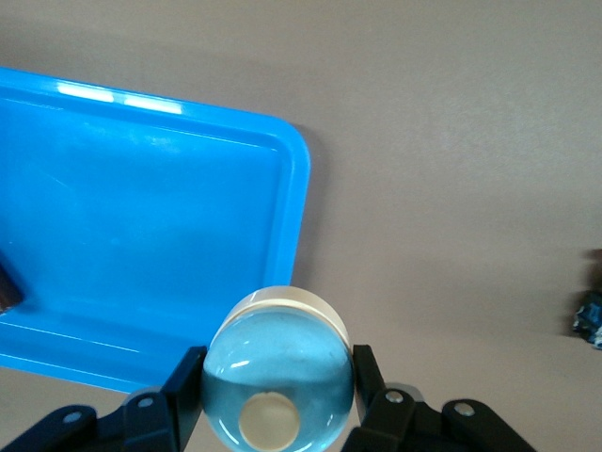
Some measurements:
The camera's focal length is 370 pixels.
can see the pale-blue domed bell: Yes.
camera-to-spot at x=573, y=161 distance (centimetres): 28.8
lens-to-spot at x=461, y=235 distance (centimetres): 30.7
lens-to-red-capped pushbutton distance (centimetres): Not visible.
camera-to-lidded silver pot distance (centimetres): Not in view.
